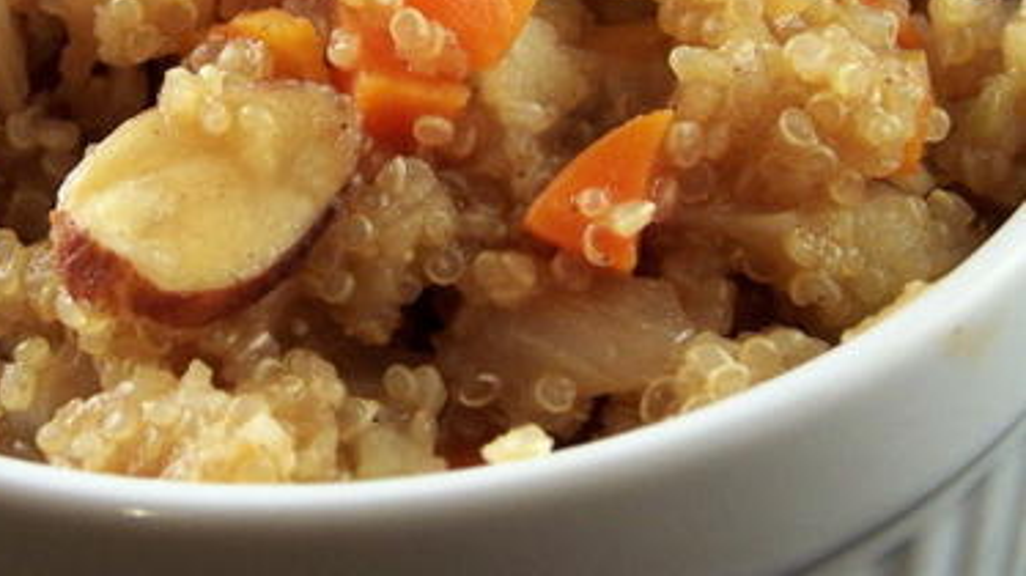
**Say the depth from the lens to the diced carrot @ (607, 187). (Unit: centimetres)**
22.7

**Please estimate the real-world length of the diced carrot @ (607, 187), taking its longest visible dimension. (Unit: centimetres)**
1.1

